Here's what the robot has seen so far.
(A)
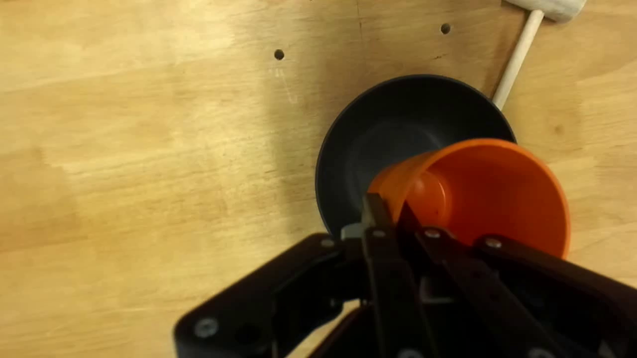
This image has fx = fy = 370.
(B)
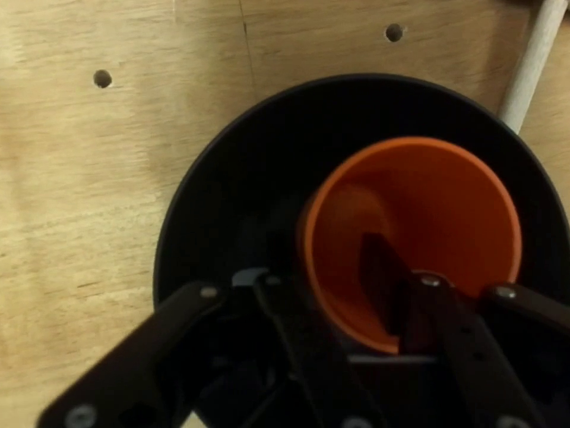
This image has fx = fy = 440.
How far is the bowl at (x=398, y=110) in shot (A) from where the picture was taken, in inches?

From where the picture was taken, the bowl at (x=398, y=110) in shot (A) is about 13.5 in away.

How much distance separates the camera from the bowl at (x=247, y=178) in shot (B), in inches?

Relative to the camera, the bowl at (x=247, y=178) in shot (B) sits at a depth of 8.2 in.

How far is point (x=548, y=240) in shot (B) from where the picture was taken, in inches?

Point (x=548, y=240) in shot (B) lies at roughly 7.4 in from the camera.

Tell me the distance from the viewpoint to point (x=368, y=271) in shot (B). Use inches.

The camera sees point (x=368, y=271) in shot (B) at a depth of 6.5 in.

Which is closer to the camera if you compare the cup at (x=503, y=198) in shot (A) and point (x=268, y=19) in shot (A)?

Looking at the cup at (x=503, y=198) in shot (A) and point (x=268, y=19) in shot (A), the camera sits closer to the cup at (x=503, y=198) in shot (A).

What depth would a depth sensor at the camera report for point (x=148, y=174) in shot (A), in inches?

The depth of point (x=148, y=174) in shot (A) is 14.7 in.

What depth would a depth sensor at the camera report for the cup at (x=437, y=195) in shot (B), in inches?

The z-distance from the camera to the cup at (x=437, y=195) in shot (B) is 7.4 in.

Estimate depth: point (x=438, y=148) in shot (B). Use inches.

Measured from the camera, point (x=438, y=148) in shot (B) is 6.1 in away.

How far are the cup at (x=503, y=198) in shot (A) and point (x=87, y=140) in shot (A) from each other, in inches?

Taking depth into account, the cup at (x=503, y=198) in shot (A) and point (x=87, y=140) in shot (A) are 14.8 in apart.

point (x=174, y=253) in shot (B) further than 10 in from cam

No.

